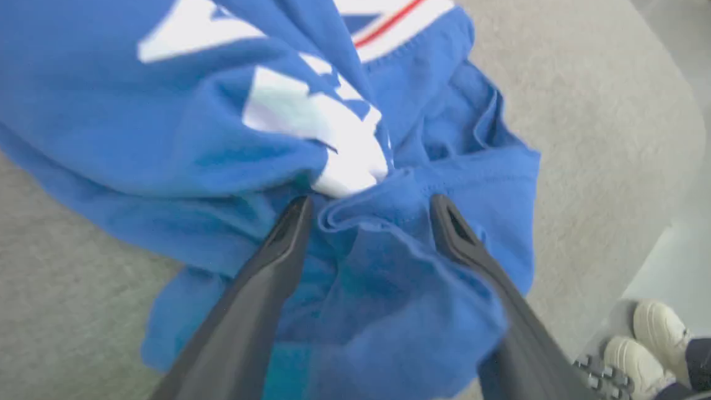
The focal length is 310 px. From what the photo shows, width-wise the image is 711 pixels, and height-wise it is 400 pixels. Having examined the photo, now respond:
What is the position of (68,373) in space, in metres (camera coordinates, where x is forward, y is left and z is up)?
(0.098, 0.095, -0.057)

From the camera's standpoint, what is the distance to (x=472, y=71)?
18.5cm

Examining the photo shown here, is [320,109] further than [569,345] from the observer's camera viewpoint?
No

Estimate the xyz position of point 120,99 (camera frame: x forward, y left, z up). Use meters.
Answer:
(0.094, 0.075, 0.032)

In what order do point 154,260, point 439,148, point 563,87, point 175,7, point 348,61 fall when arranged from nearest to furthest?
point 175,7 < point 154,260 < point 348,61 < point 439,148 < point 563,87

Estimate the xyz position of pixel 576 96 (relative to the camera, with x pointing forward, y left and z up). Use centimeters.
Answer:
(22.0, -16.9, 7.9)

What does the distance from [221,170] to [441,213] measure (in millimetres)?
72

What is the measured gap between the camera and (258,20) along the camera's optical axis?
0.393 feet

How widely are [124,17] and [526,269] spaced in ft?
0.592

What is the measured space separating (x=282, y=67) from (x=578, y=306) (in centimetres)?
21.4

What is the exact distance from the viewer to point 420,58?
0.166m

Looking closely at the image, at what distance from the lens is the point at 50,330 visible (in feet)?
0.324

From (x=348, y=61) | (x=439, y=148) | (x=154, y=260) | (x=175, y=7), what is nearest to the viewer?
(x=175, y=7)

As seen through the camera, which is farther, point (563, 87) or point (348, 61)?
point (563, 87)

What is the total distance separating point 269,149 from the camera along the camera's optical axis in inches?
3.93

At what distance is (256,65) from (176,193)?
0.165 feet

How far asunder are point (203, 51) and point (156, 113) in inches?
1.00

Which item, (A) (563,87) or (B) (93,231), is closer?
(B) (93,231)

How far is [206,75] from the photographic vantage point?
0.096 m

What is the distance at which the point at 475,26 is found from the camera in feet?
0.657

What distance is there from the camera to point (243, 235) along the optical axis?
0.113m

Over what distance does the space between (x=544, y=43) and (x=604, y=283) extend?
0.181 m

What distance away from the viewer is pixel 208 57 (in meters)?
0.094
